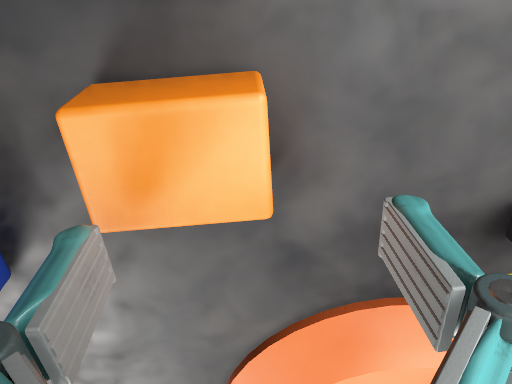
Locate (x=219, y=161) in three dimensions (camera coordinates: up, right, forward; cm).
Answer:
(1.1, -1.3, 13.4)

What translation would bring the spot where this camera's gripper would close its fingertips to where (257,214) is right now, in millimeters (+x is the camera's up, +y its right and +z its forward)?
(8, 4, 10)

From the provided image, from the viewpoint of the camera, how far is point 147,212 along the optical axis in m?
0.143

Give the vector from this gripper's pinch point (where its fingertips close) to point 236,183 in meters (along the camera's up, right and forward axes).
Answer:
(0.019, -0.003, 0.003)

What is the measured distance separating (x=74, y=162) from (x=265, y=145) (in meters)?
0.066

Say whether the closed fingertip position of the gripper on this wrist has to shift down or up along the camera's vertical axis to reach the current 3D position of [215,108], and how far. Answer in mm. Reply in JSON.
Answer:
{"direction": "up", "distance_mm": 43}

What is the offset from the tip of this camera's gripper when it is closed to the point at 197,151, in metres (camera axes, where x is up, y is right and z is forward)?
(0.030, -0.016, -0.004)

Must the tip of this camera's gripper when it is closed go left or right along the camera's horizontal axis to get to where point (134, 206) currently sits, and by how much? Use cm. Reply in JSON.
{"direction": "left", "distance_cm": 4.1}

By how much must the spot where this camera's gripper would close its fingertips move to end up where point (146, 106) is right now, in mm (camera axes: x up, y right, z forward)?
(44, -32, -12)

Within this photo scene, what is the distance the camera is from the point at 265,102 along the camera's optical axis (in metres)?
0.126

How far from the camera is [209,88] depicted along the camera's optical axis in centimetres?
13.3

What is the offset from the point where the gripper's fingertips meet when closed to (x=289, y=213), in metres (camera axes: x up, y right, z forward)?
(0.006, 0.021, 0.054)

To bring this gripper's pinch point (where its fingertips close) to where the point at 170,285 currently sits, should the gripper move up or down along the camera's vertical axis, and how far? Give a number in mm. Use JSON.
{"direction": "down", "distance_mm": 35}

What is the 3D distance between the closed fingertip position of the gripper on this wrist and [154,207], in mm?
36

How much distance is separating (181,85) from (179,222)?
0.051 meters

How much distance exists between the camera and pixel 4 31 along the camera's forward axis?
0.469 ft

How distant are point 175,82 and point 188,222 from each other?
0.053 m

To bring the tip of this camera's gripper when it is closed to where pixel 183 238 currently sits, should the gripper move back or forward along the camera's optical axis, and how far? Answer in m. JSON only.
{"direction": "forward", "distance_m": 0.059}

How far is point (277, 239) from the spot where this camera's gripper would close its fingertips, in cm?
6.4

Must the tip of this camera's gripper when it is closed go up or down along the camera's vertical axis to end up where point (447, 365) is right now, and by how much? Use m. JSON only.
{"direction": "down", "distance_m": 0.018}
